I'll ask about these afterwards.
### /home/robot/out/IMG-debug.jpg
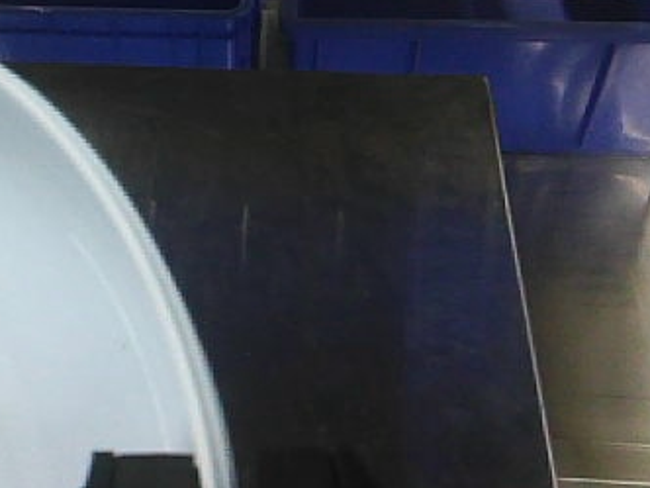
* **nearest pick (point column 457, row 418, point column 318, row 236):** point column 457, row 418
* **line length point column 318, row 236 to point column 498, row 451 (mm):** 124
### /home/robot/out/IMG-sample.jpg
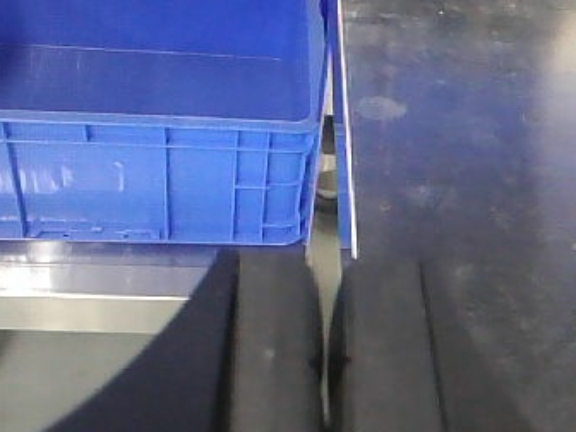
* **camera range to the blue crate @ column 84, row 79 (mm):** 1000
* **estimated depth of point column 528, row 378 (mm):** 316
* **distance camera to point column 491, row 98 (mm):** 424
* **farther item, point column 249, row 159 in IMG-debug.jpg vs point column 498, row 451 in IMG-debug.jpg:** point column 249, row 159 in IMG-debug.jpg
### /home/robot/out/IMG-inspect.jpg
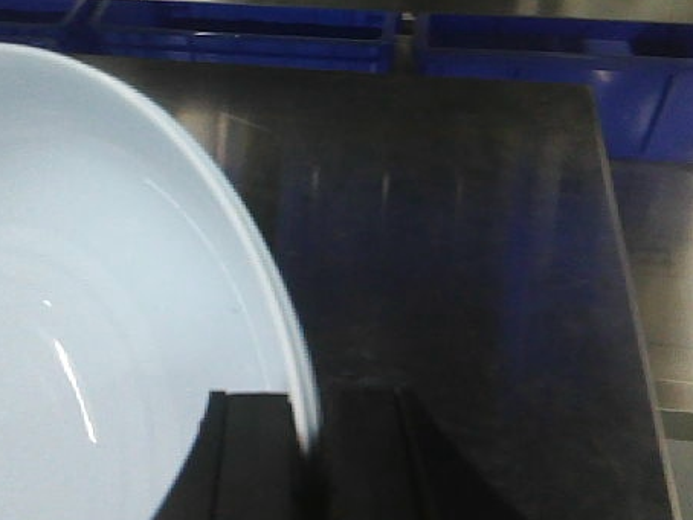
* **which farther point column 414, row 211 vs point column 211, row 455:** point column 414, row 211
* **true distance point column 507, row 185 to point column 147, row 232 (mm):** 329
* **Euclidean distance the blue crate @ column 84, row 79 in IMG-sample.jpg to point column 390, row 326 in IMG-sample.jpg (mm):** 948
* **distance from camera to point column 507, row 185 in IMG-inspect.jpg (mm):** 452
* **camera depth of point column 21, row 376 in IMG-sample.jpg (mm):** 1101
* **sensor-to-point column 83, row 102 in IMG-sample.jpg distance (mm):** 976
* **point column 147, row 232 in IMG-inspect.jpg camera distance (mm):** 155
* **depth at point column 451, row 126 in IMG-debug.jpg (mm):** 484
